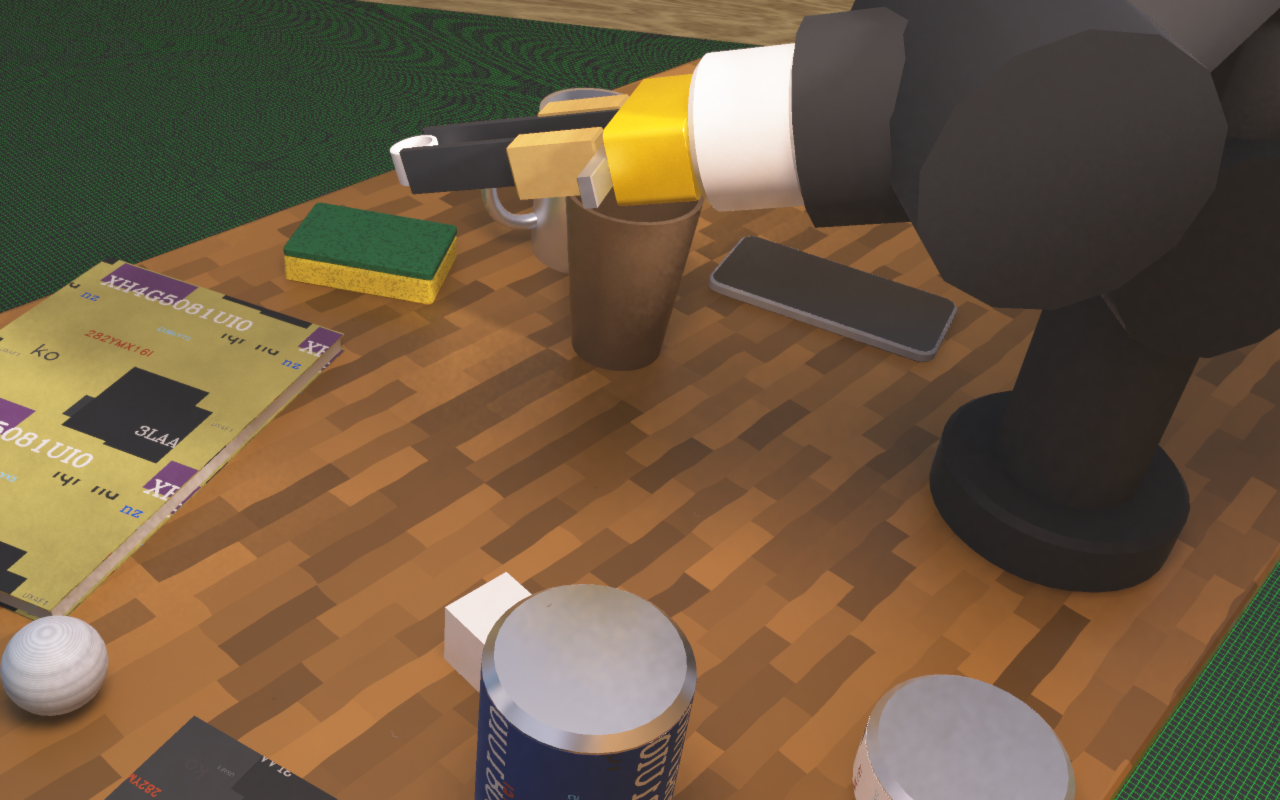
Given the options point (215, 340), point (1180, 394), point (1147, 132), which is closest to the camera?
point (1147, 132)

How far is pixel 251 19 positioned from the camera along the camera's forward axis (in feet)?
10.207

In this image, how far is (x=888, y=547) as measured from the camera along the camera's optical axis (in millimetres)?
650

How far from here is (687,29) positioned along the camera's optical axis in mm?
3320

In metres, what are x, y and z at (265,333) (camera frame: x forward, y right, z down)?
(0.716, -0.213, -0.038)

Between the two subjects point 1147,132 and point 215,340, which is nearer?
point 1147,132

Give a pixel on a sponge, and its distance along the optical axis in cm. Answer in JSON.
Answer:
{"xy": [371, 253], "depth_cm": 77.1}

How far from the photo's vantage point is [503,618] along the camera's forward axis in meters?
0.440

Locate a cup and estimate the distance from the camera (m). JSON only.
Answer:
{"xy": [625, 277], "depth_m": 0.696}

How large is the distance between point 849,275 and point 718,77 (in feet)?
1.357

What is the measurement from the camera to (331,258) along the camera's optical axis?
0.765 meters

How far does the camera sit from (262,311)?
73.2cm

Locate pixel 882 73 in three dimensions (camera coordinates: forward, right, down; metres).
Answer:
(0.417, 0.080, -0.108)

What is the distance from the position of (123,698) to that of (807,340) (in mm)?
448

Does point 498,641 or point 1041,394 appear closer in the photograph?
point 498,641

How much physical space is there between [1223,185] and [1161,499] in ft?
0.666

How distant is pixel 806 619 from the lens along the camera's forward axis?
23.77 inches

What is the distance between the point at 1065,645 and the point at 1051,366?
0.444 ft

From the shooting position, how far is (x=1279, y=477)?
0.734 meters
